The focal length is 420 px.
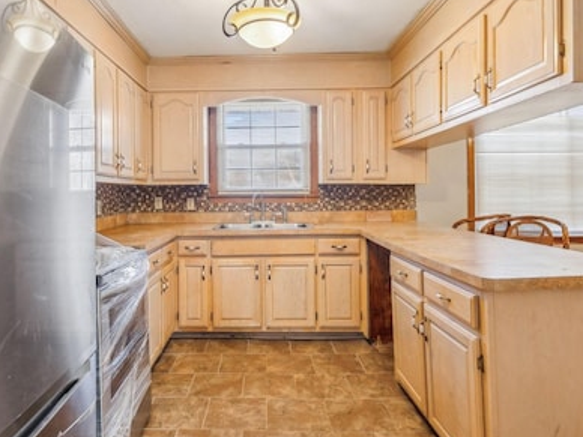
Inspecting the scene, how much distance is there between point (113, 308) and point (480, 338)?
53.8 inches

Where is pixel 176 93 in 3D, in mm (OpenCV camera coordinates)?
(-1025, -1102, 3516)

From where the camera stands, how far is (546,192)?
4.08 meters

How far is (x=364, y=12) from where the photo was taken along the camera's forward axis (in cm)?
277

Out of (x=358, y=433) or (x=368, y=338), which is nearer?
(x=358, y=433)

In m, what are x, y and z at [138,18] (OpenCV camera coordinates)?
(-1.04, -1.36, 2.65)

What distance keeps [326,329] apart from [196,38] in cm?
248

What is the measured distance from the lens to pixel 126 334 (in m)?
1.73

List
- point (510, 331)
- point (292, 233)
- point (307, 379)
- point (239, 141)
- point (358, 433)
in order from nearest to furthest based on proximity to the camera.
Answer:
1. point (510, 331)
2. point (358, 433)
3. point (307, 379)
4. point (292, 233)
5. point (239, 141)

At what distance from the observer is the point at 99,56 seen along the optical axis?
2446 millimetres

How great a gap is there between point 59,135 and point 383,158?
3.03 meters

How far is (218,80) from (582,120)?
3312 mm

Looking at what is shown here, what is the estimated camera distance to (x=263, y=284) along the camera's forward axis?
3300mm

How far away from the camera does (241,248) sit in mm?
3260

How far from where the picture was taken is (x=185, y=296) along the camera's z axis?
322cm

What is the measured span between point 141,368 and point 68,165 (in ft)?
4.00

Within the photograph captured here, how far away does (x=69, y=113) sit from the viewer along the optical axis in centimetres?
109

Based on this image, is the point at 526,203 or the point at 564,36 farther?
the point at 526,203

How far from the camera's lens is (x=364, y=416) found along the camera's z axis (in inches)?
89.9

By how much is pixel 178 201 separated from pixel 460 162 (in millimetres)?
2658

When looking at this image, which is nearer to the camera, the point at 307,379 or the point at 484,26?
the point at 484,26

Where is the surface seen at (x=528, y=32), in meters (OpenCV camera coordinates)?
(0.97, -0.78, 1.81)

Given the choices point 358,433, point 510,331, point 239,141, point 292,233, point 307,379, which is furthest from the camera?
point 239,141
